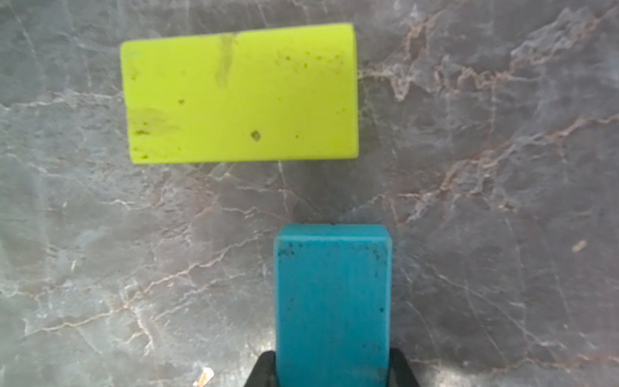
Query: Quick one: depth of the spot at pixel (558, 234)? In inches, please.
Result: 3.3 inches
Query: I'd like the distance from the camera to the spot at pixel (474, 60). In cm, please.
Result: 8.3 centimetres
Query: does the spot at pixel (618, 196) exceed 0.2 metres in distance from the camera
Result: No
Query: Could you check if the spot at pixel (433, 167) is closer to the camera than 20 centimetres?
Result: Yes
